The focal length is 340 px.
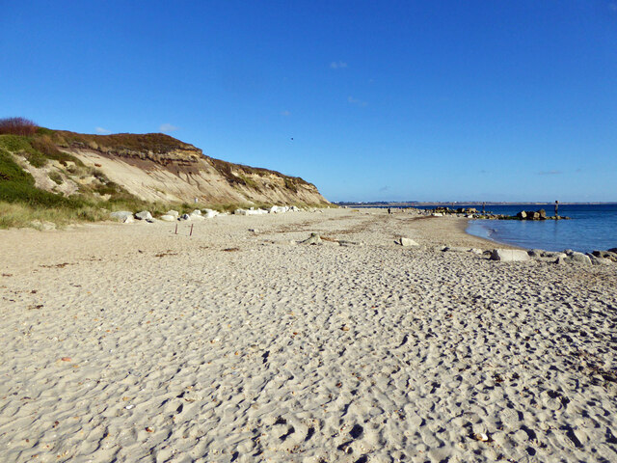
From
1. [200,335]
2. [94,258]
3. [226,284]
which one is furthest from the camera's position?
[94,258]

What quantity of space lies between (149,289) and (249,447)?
636 centimetres

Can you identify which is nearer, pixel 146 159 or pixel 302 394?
pixel 302 394

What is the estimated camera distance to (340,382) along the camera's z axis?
4672 mm

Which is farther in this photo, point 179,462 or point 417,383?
point 417,383

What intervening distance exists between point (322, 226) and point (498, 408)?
91.5ft

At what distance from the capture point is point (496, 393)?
4449mm

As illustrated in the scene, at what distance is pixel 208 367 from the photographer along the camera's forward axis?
5000 millimetres

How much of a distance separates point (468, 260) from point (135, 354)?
12638 millimetres

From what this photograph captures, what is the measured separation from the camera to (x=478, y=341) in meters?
5.97

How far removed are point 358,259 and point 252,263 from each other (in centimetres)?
427

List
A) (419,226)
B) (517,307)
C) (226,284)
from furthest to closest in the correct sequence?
(419,226)
(226,284)
(517,307)

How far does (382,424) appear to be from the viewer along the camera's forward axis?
381 centimetres

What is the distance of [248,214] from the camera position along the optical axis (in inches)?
1550

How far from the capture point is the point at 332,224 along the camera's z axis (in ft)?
114

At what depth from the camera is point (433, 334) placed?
6273 millimetres

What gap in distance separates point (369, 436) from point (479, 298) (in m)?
6.12

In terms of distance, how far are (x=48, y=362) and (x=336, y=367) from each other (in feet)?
13.9

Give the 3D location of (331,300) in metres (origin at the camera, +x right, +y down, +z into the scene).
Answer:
(0.55, 1.67, 8.21)

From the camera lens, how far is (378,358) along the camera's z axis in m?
5.36

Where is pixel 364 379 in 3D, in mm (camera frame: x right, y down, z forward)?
(789, 2071, 4754)

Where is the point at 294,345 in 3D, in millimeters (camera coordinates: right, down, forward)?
(-237, 1938, 5762)

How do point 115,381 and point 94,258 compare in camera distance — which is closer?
point 115,381
